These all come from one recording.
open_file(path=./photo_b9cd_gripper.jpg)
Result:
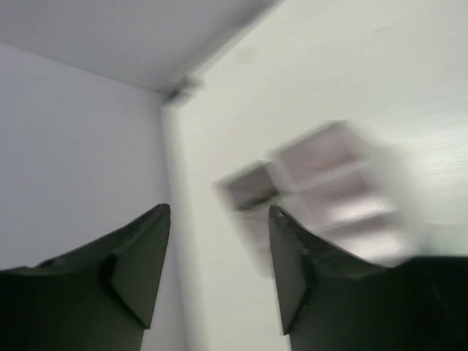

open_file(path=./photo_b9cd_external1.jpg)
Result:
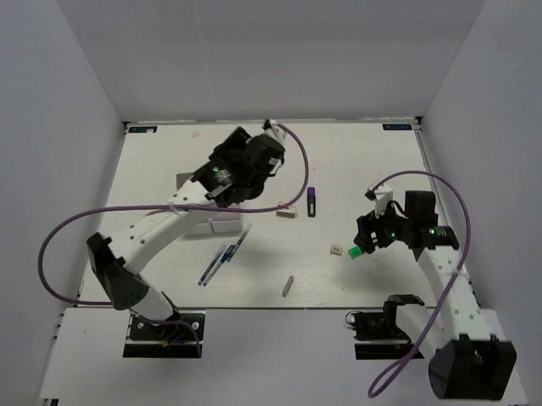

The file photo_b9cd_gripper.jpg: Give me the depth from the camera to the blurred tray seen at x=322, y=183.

Somewhere near 353 mm.

